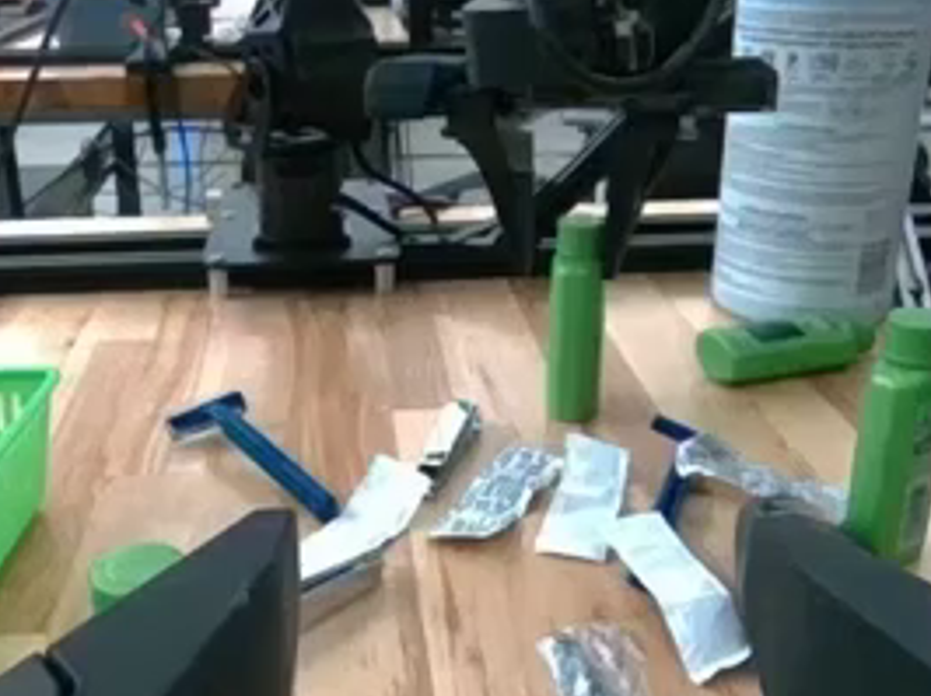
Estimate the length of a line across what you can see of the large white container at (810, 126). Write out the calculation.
True size ≈ 10.5 cm
Edges: (730, 119), (914, 136)
Apparent size = √((914 − 730)² + (136 − 119)²) = 185 px
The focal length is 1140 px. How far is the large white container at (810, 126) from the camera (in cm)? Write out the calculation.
Depth = focal length × true size ÷ apparent size = 1140 × 10.5 ÷ 185 = 64.7 cm
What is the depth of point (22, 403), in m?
0.474
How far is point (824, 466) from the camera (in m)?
0.505
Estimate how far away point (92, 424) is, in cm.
55.8
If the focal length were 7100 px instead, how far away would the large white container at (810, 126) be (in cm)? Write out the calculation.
Depth = focal length × true size ÷ apparent size = 7100 × 10.5 ÷ 185 = 403.0 cm
